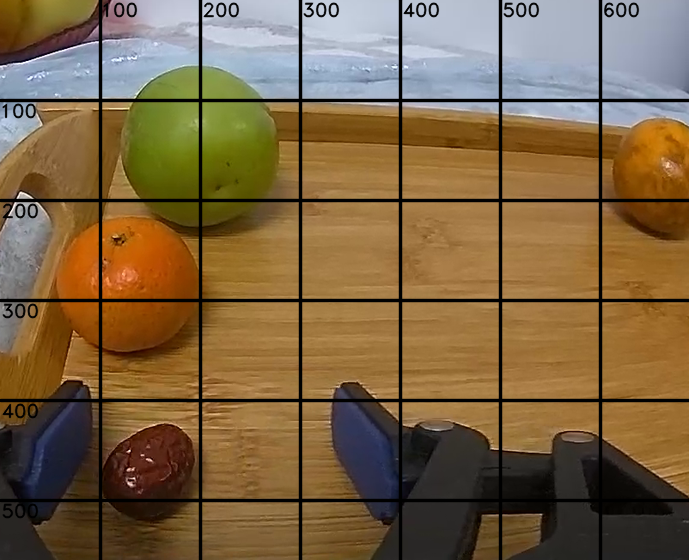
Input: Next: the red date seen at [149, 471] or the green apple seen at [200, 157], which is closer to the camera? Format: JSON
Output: {"answer": "red date"}
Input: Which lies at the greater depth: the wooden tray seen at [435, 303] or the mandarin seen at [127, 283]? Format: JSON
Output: {"answer": "wooden tray"}
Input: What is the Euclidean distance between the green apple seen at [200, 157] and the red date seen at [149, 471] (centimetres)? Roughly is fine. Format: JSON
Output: {"answer_cm": 11}
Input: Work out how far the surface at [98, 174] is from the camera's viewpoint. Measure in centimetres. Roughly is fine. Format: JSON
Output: {"answer_cm": 25}
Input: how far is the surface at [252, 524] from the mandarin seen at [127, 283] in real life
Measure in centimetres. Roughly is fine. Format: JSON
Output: {"answer_cm": 7}
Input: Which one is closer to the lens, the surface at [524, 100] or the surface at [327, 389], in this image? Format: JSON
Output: {"answer": "surface at [327, 389]"}
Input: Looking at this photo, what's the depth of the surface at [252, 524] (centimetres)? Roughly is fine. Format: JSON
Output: {"answer_cm": 15}
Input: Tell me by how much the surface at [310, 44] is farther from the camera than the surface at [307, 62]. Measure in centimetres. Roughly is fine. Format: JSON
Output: {"answer_cm": 14}
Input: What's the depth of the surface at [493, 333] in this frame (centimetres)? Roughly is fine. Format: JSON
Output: {"answer_cm": 22}
